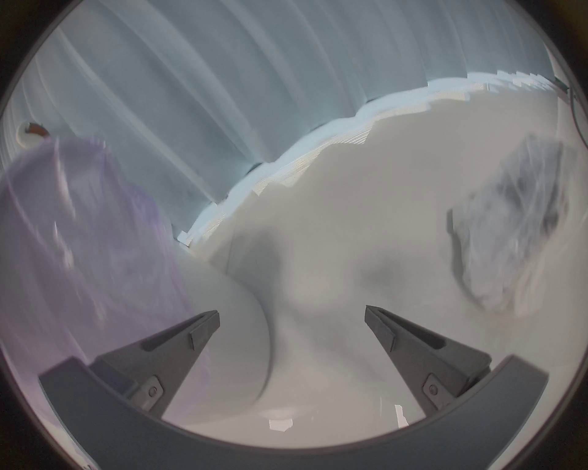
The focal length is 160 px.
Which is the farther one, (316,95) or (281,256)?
(316,95)

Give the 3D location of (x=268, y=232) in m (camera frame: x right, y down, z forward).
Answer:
(-0.044, -0.004, 0.276)

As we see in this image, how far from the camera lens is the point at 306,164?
356 millimetres

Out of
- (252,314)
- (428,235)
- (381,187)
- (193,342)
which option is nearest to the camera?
(193,342)

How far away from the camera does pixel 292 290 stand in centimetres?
18.4

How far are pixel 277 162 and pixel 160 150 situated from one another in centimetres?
30.9

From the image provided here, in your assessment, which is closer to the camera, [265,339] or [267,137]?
[265,339]

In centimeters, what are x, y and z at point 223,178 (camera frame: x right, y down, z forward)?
(-20.1, -16.2, 41.5)

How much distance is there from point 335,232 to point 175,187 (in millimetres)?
512

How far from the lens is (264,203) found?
35.1 centimetres

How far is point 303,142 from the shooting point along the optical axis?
1.317 ft

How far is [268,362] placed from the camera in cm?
13.9

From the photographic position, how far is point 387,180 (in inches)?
7.80

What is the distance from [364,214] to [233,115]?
1.116 feet

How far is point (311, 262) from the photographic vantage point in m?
0.192

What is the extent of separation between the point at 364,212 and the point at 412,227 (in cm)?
6.2

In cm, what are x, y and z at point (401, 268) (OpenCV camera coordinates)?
(10.2, 3.1, 13.1)

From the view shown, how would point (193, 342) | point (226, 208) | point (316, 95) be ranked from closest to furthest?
point (193, 342)
point (316, 95)
point (226, 208)

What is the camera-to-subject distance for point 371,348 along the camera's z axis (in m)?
0.107

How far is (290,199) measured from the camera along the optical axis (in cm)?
30.0

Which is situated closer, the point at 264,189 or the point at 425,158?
the point at 425,158

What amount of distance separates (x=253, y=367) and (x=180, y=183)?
21.22 inches
